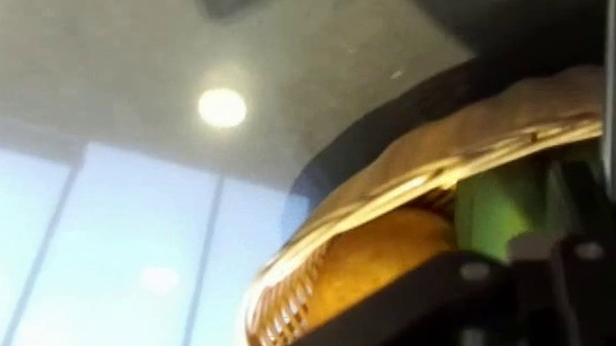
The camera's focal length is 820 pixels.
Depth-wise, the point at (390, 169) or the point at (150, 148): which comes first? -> The point at (390, 169).
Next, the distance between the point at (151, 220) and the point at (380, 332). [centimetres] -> 24.9 centimetres.
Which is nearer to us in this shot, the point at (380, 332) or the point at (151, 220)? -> The point at (380, 332).
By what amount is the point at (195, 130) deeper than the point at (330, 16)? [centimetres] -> 4.4 centimetres.
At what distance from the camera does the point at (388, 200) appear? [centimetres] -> 22.9 centimetres.
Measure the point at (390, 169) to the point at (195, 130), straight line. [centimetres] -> 8.8 centimetres.
